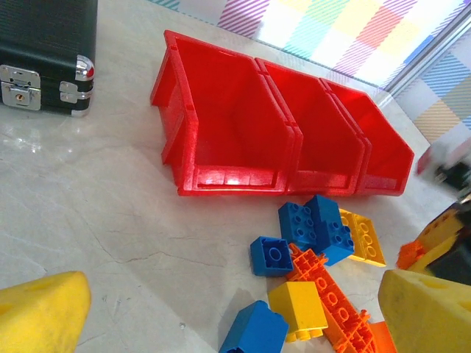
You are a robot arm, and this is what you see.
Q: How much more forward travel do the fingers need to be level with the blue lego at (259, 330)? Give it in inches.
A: 2.8 in
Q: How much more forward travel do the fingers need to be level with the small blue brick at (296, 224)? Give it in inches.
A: 7.5 in
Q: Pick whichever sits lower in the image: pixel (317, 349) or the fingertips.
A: pixel (317, 349)
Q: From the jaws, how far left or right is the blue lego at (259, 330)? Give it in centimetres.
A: right by 2.0 cm
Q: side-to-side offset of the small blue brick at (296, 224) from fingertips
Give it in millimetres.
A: right by 71 mm
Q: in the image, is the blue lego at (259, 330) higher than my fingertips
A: no
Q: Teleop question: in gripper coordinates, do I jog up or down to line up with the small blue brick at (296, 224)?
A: down
